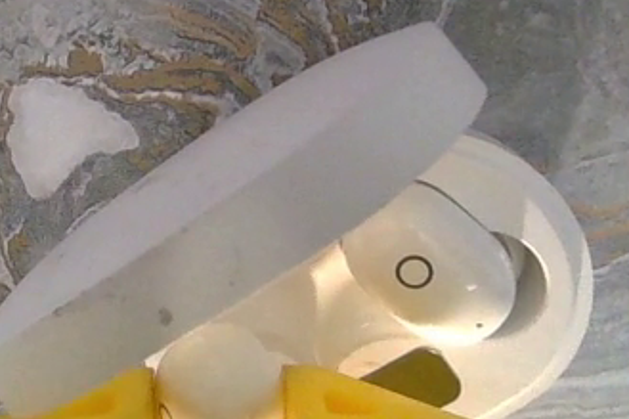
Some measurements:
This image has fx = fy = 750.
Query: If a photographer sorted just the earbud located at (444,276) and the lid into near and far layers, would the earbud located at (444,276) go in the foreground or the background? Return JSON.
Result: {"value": "the background"}
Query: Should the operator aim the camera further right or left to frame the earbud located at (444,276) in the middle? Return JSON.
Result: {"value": "right"}
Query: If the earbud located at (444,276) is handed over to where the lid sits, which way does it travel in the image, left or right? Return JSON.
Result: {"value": "left"}
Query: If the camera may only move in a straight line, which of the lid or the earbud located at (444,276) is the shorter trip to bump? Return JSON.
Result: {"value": "the lid"}
